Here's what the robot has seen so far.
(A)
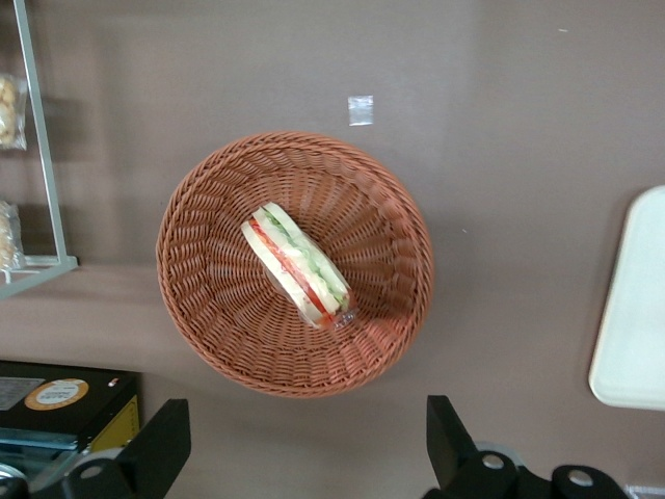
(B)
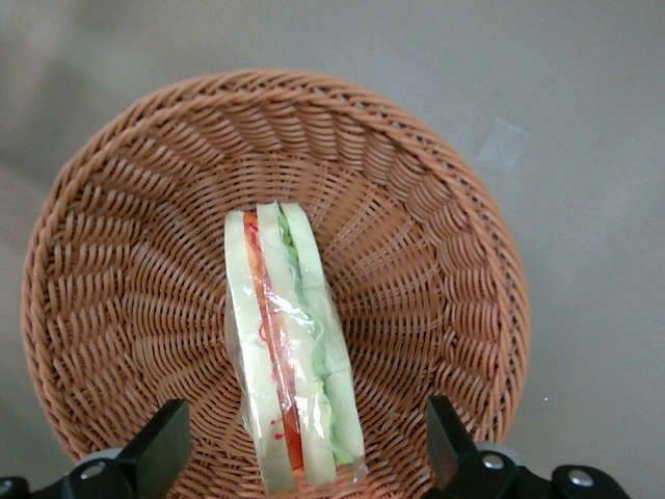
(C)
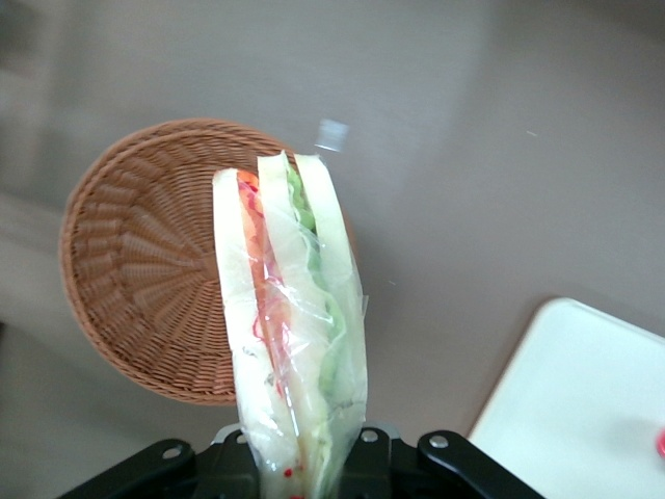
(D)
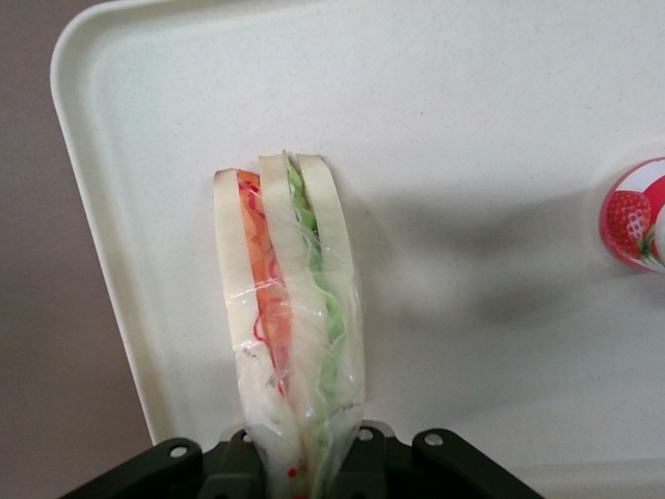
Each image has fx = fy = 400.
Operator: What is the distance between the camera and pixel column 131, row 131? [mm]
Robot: Estimated at 183 mm.
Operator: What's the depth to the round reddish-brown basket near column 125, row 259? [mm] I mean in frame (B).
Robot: Depth: 273 mm.
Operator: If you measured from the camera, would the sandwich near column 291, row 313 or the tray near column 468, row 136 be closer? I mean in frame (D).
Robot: The sandwich is nearer the lens.
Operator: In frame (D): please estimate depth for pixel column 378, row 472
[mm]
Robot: Approximately 94 mm.
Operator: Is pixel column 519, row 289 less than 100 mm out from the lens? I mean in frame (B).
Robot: No.
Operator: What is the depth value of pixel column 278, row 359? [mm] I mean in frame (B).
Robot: Pixel column 278, row 359 sits about 182 mm away.
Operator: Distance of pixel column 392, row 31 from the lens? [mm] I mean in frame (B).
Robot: 255 mm or so.
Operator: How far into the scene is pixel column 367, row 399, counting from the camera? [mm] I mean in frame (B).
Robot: It's 275 mm away.
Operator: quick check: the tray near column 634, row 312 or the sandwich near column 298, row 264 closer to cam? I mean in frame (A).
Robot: Closer: the sandwich
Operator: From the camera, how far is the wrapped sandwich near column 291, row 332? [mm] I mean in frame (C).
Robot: Approximately 126 mm.
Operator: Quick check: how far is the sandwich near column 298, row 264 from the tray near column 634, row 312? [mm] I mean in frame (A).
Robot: About 395 mm.
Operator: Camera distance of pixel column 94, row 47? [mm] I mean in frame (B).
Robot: Roughly 268 mm.
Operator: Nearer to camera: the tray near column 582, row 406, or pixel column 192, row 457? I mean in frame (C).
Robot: Should be pixel column 192, row 457.
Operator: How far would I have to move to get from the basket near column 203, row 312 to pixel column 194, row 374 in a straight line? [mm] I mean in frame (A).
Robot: It comes to 112 mm.
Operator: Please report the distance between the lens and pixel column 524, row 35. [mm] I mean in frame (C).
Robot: Its depth is about 413 mm.
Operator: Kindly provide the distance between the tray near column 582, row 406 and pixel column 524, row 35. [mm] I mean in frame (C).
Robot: I'd say 438 mm.
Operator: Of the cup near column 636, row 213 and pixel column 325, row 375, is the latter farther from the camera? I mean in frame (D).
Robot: No.
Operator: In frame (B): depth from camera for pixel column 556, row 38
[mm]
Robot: I'd estimate 250 mm.
